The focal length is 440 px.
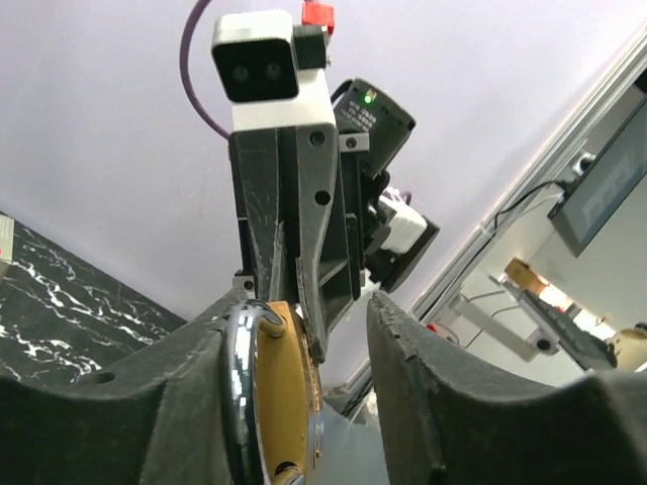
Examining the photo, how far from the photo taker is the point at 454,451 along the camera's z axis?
6.0 cm

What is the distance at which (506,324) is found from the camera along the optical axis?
2.860ft

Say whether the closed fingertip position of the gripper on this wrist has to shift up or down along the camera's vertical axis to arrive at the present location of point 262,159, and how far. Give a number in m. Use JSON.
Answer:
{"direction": "up", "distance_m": 0.062}

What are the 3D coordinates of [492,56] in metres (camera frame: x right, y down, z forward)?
(0.281, -0.310, 0.731)

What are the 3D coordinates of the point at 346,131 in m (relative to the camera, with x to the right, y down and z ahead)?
(0.015, -0.076, 0.300)

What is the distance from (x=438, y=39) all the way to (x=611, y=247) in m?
3.19

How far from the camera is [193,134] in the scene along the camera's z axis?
0.74 m

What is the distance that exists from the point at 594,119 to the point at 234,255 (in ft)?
2.21

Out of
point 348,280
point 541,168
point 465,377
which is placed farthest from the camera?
point 541,168

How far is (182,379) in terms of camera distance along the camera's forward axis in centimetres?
7.4

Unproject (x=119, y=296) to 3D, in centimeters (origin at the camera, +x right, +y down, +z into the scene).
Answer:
(-35.6, 9.4, 75.0)

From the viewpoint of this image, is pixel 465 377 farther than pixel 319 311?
No

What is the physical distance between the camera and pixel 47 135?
73.9 cm

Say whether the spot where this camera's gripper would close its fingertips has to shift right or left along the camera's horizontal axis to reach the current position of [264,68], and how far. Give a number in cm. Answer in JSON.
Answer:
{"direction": "left", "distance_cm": 2.6}

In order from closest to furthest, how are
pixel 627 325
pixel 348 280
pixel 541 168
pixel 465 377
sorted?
1. pixel 465 377
2. pixel 348 280
3. pixel 541 168
4. pixel 627 325

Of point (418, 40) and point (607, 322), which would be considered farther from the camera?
point (607, 322)

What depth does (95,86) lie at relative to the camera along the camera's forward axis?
2.352 ft

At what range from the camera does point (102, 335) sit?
64.5 cm

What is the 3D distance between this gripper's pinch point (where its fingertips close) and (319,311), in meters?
0.06

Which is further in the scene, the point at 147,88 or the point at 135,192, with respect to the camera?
the point at 135,192

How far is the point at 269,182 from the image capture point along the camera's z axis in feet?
0.73

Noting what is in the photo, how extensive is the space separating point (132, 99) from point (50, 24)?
0.17m

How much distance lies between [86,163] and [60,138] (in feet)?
0.19

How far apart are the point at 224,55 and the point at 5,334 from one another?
1.705ft

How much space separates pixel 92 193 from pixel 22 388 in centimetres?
83.7

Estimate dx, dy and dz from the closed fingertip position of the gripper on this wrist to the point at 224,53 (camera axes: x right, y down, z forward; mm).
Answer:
(-45, -116, 74)

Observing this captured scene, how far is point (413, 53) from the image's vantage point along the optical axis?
719 millimetres
